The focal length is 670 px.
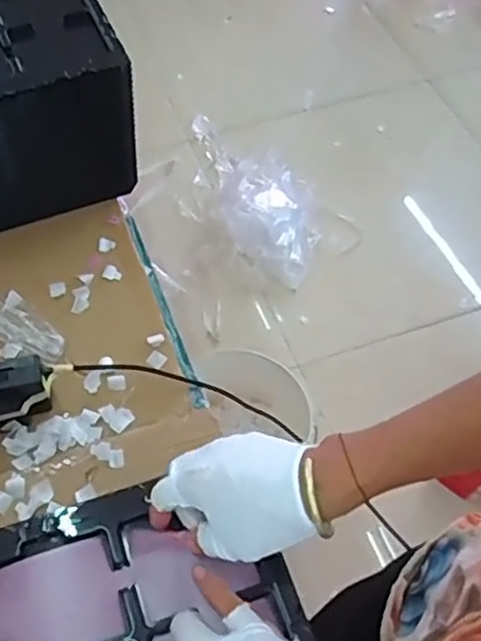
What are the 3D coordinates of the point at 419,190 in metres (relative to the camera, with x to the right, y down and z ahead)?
(0.549, -0.405, 2.112)

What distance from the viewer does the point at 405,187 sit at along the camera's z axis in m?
2.127

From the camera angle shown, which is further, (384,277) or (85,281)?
(384,277)

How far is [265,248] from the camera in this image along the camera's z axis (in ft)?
5.550

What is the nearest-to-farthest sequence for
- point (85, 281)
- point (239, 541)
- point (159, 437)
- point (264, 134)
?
point (239, 541) < point (159, 437) < point (85, 281) < point (264, 134)

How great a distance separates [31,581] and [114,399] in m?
0.242

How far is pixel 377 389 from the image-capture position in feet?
5.442

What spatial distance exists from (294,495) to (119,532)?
0.520 feet

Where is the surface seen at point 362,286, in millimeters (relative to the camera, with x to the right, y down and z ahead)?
(316, -89, 1778)

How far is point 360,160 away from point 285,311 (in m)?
0.669

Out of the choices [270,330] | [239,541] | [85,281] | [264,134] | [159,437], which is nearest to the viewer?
[239,541]

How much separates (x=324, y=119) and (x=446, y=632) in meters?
1.867

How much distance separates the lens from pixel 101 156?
793mm

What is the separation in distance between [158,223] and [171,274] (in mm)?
157

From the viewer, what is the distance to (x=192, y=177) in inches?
77.64

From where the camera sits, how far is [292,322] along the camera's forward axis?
67.95 inches

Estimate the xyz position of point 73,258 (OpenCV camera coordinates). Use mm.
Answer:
(-204, -76, 797)

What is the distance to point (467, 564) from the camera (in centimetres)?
48.6

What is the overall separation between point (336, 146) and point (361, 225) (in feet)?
0.849

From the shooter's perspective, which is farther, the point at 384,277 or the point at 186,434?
the point at 384,277

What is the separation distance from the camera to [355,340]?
176.5 cm

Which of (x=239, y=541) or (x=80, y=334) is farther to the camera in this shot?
(x=80, y=334)

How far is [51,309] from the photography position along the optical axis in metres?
0.761
